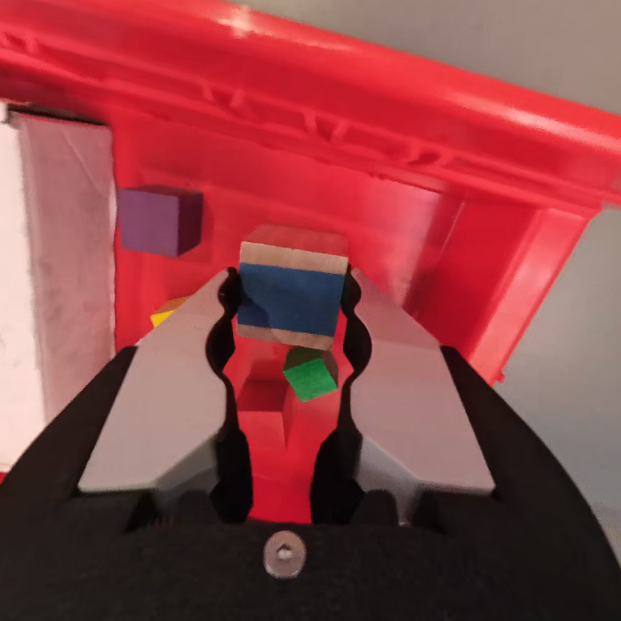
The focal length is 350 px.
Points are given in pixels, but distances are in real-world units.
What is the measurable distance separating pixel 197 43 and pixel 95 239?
12.6 centimetres

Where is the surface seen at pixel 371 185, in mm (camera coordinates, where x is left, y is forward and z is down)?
(-25, 151, -53)

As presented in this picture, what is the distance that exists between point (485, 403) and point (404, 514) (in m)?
0.030

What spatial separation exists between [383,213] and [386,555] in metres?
0.132

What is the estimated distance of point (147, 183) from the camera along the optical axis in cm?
15.5

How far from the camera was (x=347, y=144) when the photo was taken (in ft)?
0.322

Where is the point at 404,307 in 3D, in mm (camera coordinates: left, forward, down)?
(-44, 172, -2)

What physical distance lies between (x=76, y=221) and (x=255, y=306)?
80 millimetres

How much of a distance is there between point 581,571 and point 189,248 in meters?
0.152

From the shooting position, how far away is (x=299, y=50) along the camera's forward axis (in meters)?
0.050

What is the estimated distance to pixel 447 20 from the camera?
131 millimetres

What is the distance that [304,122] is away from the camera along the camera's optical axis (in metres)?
0.085

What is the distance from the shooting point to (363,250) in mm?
162

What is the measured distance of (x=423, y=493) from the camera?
64mm

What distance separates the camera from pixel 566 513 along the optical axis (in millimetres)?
61

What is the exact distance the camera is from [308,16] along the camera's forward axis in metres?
0.132

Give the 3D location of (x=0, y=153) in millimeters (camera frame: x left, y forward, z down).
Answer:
(96, 103, -49)
